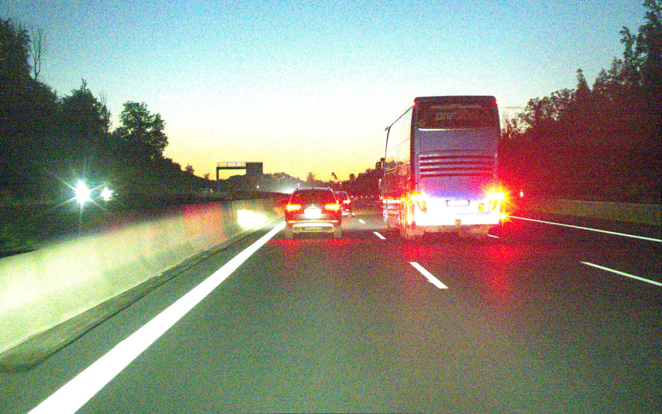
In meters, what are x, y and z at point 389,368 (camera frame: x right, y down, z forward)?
(0.53, 1.42, 10.20)

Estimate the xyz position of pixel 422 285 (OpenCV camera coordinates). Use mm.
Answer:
(1479, 1287, 18613)

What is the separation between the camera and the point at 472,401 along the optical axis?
8.70m

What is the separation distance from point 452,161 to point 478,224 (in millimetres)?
1787

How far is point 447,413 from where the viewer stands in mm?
8159

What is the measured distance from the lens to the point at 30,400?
8471 millimetres

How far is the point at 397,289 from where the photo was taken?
17.9 metres

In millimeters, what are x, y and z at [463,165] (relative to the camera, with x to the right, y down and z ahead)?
(3539, -979, 31001)

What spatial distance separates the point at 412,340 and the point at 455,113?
1954cm

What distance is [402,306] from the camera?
50.8 ft

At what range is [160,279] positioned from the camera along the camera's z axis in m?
20.3

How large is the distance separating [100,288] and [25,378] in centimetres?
635

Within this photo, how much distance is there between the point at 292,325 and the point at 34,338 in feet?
9.87

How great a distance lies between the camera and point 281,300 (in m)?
16.3

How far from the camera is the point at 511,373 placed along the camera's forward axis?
9860 millimetres

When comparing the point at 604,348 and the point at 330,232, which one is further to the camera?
the point at 330,232

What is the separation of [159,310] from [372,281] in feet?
17.3

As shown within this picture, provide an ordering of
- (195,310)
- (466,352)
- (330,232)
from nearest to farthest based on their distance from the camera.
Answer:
(466,352) → (195,310) → (330,232)

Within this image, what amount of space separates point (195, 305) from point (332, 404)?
23.6ft

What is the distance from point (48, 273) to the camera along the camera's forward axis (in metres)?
13.4

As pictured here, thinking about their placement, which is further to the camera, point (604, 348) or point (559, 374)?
point (604, 348)

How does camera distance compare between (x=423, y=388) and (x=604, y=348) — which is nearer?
(x=423, y=388)

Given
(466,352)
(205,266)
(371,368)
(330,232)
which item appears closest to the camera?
(371,368)
